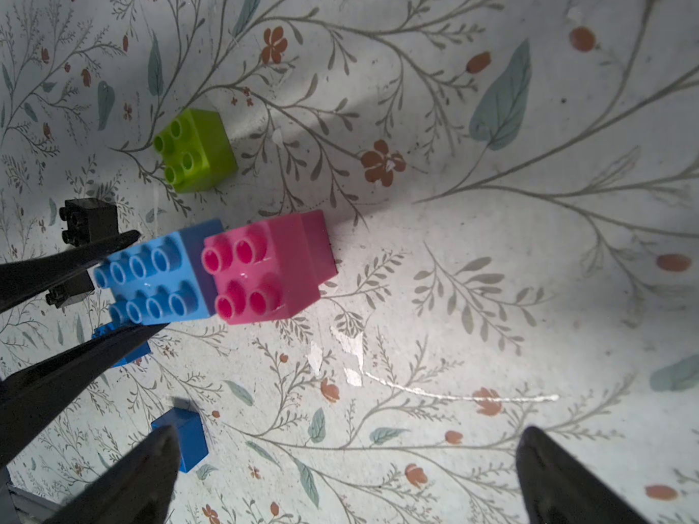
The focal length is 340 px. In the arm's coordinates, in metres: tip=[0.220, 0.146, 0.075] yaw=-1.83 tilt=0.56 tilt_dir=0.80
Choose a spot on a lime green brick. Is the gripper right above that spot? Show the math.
Lime green brick: at (191, 145)
Where the gripper would land: (427, 341)
Offset right in the image ≈ -0.120 m
Offset up in the image ≈ 0.082 m
Image right, in the arm's axes = (cos(yaw), sin(yaw)) = (cos(-1.83), sin(-1.83)) = (-0.256, -0.967)
Image up, in the arm's axes = (-sin(yaw), cos(yaw)) = (0.967, -0.256)
Move = offset right × image right + offset up × image up = -0.120 × (-0.256, -0.967) + 0.082 × (0.967, -0.256) = (0.110, 0.095) m
Goal = tip + move = (0.220, 0.146) + (0.110, 0.095) = (0.330, 0.241) m
Distance to move = √(0.110² + 0.095²) = 0.145 m
Lined up (within 0.02 m)? 0.145 ≥ 0.02, so no
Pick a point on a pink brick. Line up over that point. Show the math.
Pink brick: at (269, 262)
Where the gripper would land: (427, 341)
Offset right in the image ≈ -0.039 m
Offset up in the image ≈ 0.041 m
Image right, in the arm's axes = (cos(yaw), sin(yaw)) = (cos(-1.83), sin(-1.83)) = (-0.256, -0.967)
Image up, in the arm's axes = (-sin(yaw), cos(yaw)) = (0.967, -0.256)
Move = offset right × image right + offset up × image up = -0.039 × (-0.256, -0.967) + 0.041 × (0.967, -0.256) = (0.050, 0.027) m
Goal = tip + move = (0.220, 0.146) + (0.050, 0.027) = (0.270, 0.173) m
Distance to move = √(0.050² + 0.027²) = 0.057 m
Already lined up (within 0.02 m)? 0.057 ≥ 0.02, so no
